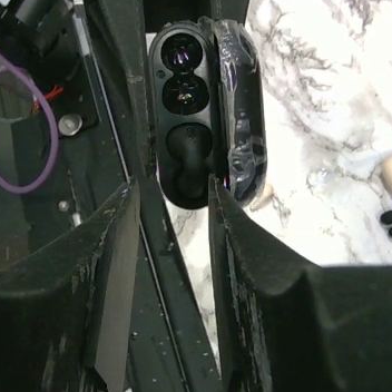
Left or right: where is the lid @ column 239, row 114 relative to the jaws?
Right.
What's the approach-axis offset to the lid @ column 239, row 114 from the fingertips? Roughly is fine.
13 millimetres.
